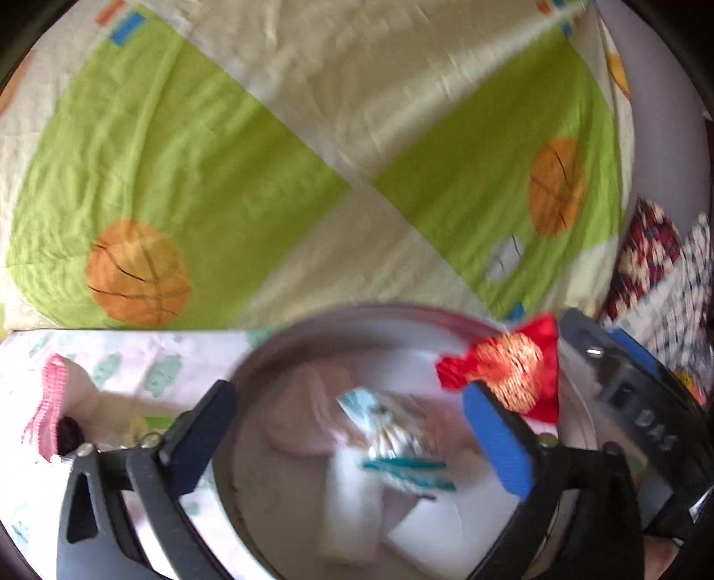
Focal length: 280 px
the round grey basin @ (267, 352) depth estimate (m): 0.205
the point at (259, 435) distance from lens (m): 0.181
